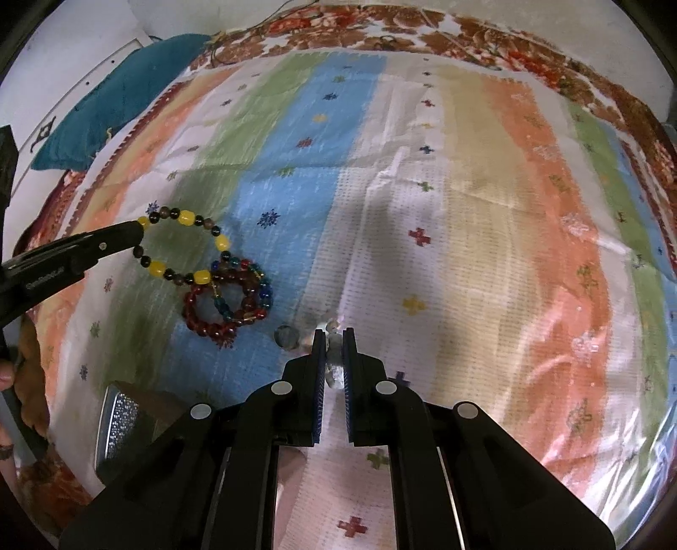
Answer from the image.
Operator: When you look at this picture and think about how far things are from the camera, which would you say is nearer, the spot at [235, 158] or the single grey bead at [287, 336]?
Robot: the single grey bead at [287, 336]
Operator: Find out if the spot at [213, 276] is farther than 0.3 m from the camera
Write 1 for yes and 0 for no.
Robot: 0
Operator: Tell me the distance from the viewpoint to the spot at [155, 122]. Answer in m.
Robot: 0.404 m
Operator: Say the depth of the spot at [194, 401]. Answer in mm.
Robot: 177 mm
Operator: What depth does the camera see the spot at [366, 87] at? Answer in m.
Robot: 0.320 m
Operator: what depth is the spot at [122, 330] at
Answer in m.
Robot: 0.202 m
